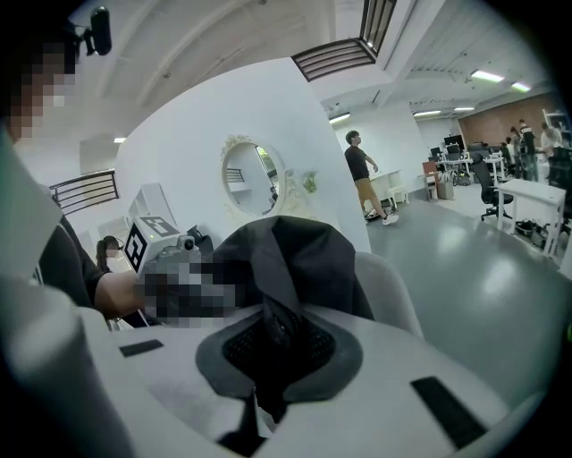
The spot at (364,127) sits 2.46 metres from the camera.
The photo places the spot at (239,198) at a depth of 1.04 metres.
The spot at (195,157) is at a depth of 1.01 metres.
The spot at (395,237) has a depth from the camera of 1.68 metres.
Looking through the camera, the spot at (379,233) is about 1.96 metres away.
As far as I can tell, the spot at (324,193) is 0.78 metres from the camera.
From the lens, the spot at (171,207) is about 1.31 metres away.
